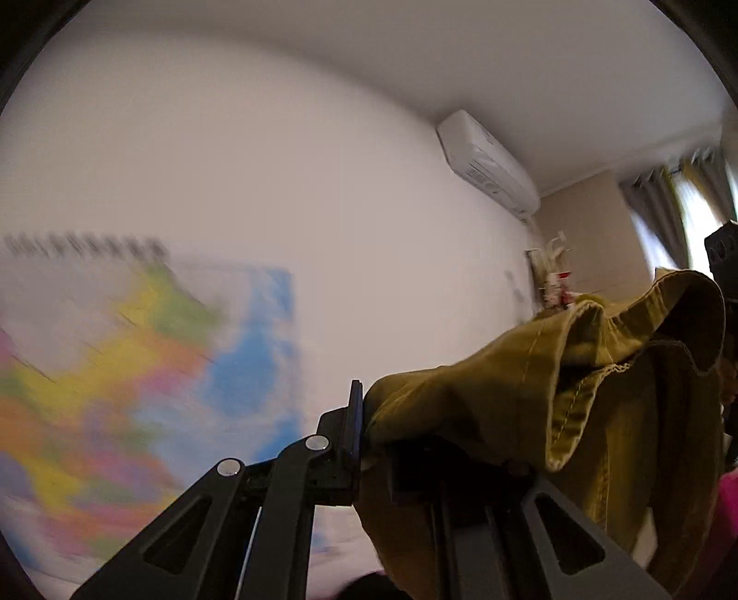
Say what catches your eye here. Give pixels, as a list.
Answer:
- mustard garment (485,402)

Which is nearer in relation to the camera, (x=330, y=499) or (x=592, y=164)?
(x=330, y=499)

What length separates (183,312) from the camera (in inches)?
13.51

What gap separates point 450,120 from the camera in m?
0.806

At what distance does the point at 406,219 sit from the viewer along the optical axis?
646mm

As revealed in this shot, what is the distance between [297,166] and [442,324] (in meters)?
0.467

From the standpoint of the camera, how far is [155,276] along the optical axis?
1.066 feet

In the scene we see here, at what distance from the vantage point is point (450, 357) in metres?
0.637

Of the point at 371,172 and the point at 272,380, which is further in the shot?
the point at 371,172

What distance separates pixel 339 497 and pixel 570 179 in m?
1.638

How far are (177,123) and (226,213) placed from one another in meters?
0.248

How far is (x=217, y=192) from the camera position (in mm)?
400

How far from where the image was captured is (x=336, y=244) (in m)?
0.518

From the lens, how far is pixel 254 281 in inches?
16.34

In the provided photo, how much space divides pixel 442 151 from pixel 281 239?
2.343 ft

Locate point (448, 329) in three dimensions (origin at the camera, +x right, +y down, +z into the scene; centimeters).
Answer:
(18.8, 3.2, 65.0)

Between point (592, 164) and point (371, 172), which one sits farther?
point (592, 164)

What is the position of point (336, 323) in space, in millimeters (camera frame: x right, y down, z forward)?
(-55, 12, 483)
